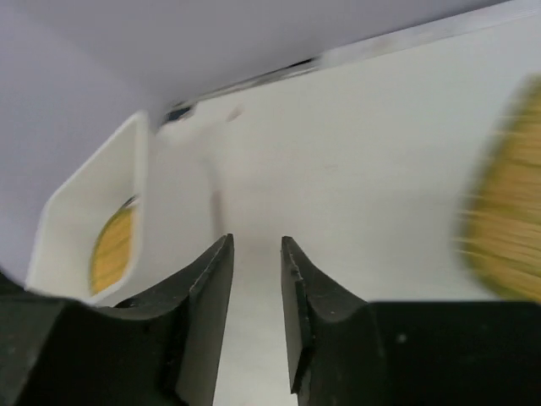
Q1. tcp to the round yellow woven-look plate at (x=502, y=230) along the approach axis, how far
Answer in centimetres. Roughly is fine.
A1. Moving straight along its axis, the tool tip reaches the level of the round yellow woven-look plate at (x=502, y=230) after 9 centimetres.

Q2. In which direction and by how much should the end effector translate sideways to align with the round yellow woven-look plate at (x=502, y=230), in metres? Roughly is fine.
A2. The lateral offset of the round yellow woven-look plate at (x=502, y=230) from the gripper fingertips is 0.21 metres right.

